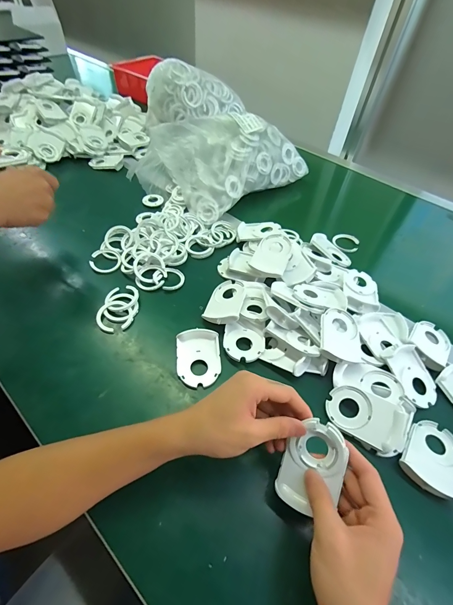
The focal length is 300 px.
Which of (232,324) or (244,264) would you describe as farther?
(244,264)

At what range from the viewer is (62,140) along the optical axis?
0.75 metres

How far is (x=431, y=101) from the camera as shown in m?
1.84

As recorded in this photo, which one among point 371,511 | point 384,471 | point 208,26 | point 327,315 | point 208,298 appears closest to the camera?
point 371,511

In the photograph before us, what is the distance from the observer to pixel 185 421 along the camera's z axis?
270 millimetres

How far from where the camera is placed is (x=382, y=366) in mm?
411

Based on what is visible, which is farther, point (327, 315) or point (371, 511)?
point (327, 315)

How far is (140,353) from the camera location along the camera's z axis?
0.42 metres

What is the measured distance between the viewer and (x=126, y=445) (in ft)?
0.89

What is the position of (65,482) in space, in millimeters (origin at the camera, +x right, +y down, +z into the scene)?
(-141, 157, 262)

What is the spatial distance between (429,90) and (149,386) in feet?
7.85

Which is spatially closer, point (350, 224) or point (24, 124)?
point (24, 124)

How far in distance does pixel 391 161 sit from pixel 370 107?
5.387 ft

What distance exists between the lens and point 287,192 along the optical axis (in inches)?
29.56

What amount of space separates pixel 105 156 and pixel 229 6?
3.922ft

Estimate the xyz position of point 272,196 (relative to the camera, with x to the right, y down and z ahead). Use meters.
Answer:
(0.112, -0.259, 0.737)

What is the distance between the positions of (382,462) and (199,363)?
24.7cm

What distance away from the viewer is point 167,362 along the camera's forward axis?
16.05 inches

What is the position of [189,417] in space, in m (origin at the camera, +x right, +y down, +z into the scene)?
(-0.034, 0.104, 0.272)

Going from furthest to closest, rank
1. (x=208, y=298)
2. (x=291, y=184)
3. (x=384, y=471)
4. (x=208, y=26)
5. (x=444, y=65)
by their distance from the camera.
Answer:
(x=444, y=65), (x=208, y=26), (x=291, y=184), (x=208, y=298), (x=384, y=471)

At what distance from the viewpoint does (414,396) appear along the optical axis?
0.39 m

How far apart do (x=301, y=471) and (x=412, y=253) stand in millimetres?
2534

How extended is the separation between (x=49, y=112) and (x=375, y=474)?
3.339 ft
